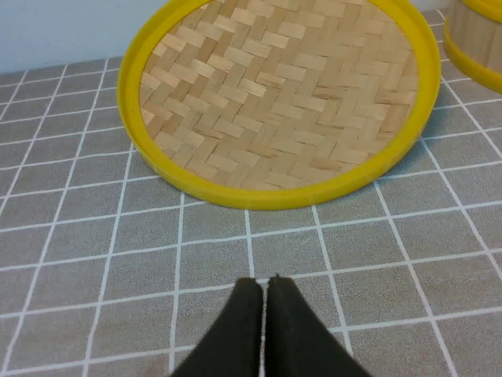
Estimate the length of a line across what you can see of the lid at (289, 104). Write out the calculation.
True span ≈ 23.7 cm
Edge pixels: (118, 104), (433, 104)
Span in the image = 433 - 118 = 315 px
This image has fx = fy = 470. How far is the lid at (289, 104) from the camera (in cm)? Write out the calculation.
Distance = focal length × true span / span in the image = 470 × 23.7 / 315 = 35.4 cm
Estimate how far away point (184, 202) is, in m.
0.346
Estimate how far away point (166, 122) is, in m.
0.368
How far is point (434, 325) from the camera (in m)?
0.254
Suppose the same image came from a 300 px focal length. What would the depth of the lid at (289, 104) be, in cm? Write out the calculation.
Distance = focal length × true span / span in the image = 300 × 23.7 / 315 = 22.6 cm
